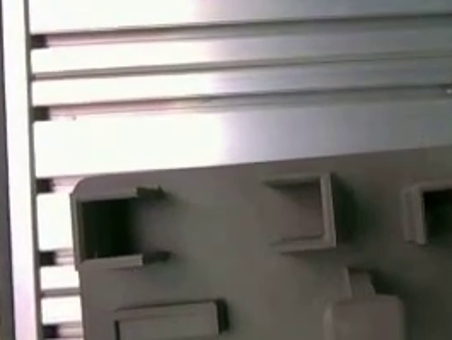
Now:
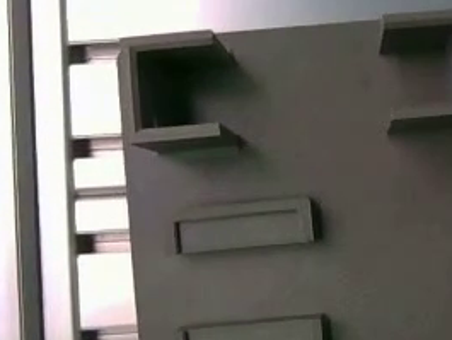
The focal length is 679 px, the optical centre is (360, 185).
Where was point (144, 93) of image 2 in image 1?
[88, 232]
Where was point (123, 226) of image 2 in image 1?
[78, 319]
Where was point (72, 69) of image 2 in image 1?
[39, 197]
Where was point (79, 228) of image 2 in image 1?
[45, 320]
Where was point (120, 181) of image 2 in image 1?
[76, 284]
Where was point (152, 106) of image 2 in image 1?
[95, 241]
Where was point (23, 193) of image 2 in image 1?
[1, 293]
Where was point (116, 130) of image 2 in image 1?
[73, 245]
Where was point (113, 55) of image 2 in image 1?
[70, 189]
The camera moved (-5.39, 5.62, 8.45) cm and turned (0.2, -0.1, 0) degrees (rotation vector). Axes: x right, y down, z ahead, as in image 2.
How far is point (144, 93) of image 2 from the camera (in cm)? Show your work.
Same point in image 1: (88, 232)
Lens distortion: small
Without the rotation = (88, 232) rotated by (-0.2, 0.1, 0) degrees = (89, 234)
Disparity in y = 234 - 93 = 141 px
Pixels from centre = 234 - 185 = 49 px
Depth = (focal length * move down - pixels from centre * move ahead) / disparity = (679 * 5.62 - 49 * 8.45) / 141 = (3815.98 - 414.05) / 141 = 3401.93 / 141 = 24.1 cm
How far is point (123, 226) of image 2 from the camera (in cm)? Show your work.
Same point in image 1: (78, 319)
Lens distortion: small
Without the rotation = (78, 319) rotated by (-0.2, 0.1, 0) degrees = (79, 321)
Disparity in y = 321 - 226 = 95 px
Pixels from centre = 321 - 185 = 136 px
Depth = (focal length * move down - pixels from centre * move ahead) / disparity = (679 * 5.62 - 136 * 8.45) / 95 = (3815.98 - 1149.2) / 95 = 2666.78 / 95 = 28.1 cm
